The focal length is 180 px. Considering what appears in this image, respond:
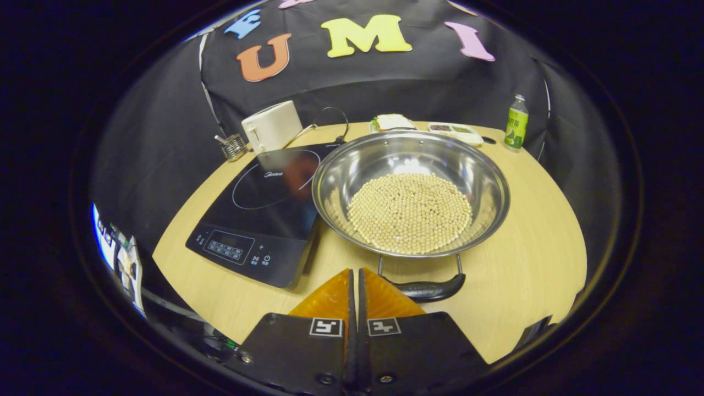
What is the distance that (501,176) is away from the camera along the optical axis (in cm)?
18.9

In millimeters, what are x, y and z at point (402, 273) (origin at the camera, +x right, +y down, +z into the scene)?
(62, 102, 201)

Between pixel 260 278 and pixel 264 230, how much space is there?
0.079 meters

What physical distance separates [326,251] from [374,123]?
49.9cm

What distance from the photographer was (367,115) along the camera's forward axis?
0.688m

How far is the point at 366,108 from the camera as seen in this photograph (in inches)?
26.20

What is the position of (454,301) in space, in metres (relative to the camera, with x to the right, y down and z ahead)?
(0.120, 0.135, 0.155)

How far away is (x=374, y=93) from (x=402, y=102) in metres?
0.129

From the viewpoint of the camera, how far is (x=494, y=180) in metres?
0.201

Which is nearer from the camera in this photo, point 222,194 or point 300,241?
point 300,241

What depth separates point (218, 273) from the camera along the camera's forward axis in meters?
0.223

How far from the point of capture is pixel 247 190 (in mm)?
306

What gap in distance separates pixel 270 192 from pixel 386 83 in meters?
0.665

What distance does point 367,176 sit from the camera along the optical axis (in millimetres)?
317

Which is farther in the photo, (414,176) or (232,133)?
(232,133)

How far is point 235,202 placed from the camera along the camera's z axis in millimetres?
283

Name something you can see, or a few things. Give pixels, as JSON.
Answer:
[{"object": "wire holder", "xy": [234, 147]}]
